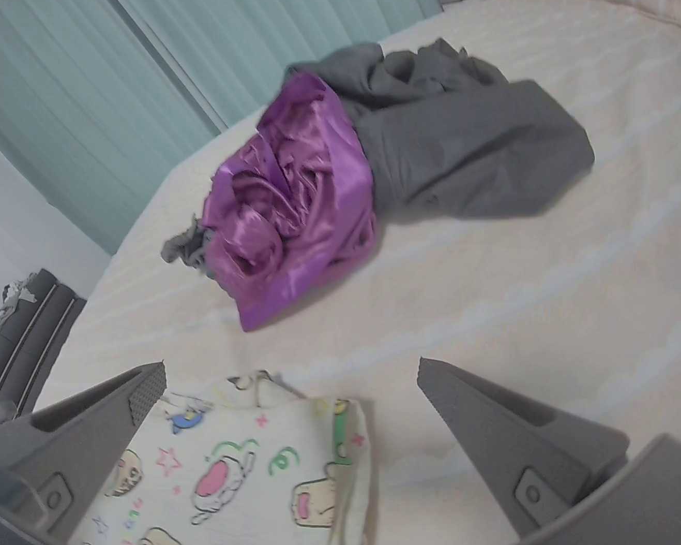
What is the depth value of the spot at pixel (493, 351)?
15.2 cm

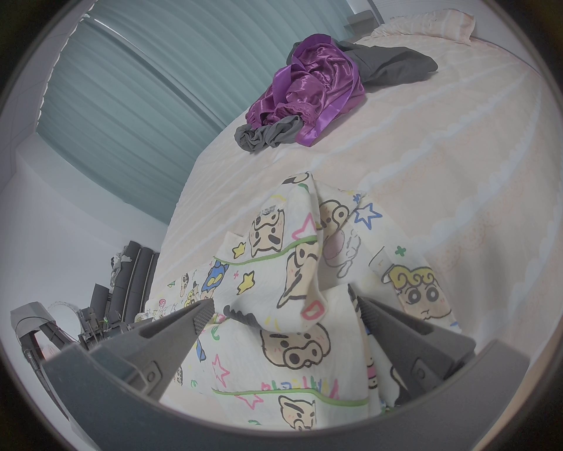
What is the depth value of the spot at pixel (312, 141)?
21.6 cm

